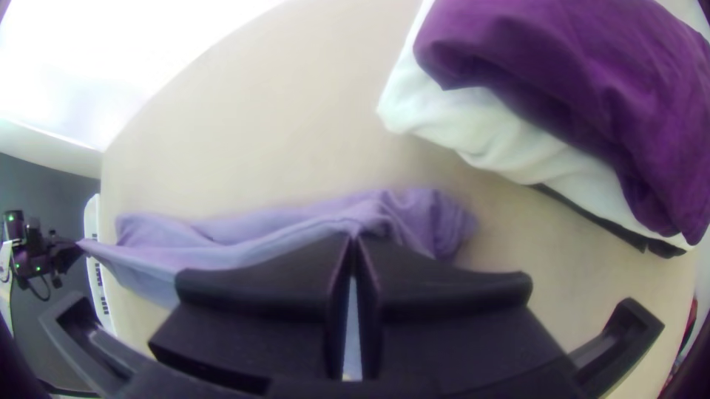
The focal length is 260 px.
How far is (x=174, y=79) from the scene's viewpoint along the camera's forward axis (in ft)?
1.177

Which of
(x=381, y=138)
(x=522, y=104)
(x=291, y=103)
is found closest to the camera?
(x=522, y=104)

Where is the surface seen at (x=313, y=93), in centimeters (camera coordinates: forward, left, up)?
(24.1, 4.2, 7.5)

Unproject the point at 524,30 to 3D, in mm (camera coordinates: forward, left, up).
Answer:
(79, -73, 60)

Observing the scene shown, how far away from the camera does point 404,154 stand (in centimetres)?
20.1

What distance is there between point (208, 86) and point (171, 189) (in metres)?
0.160

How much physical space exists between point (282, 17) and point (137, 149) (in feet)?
1.291

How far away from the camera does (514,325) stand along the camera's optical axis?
0.035 metres

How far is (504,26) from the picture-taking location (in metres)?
0.083

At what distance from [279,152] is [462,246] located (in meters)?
0.184

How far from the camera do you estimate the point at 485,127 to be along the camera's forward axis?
0.451 feet

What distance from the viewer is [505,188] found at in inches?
6.66

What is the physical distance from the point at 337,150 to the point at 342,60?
0.094 m

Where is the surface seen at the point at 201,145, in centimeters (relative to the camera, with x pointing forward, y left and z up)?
(28.7, 20.1, 3.2)

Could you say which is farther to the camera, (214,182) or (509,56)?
(214,182)

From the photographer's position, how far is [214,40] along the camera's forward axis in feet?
1.244

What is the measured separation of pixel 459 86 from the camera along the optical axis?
0.126 m

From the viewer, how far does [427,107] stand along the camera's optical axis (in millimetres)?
153

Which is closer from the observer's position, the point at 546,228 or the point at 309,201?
the point at 546,228

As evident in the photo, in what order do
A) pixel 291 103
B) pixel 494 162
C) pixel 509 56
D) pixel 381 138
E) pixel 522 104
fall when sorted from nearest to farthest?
pixel 509 56 → pixel 522 104 → pixel 494 162 → pixel 381 138 → pixel 291 103

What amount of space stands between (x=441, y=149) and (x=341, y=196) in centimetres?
9.0

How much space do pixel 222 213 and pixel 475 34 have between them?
28.1 centimetres

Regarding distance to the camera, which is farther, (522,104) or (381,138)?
(381,138)
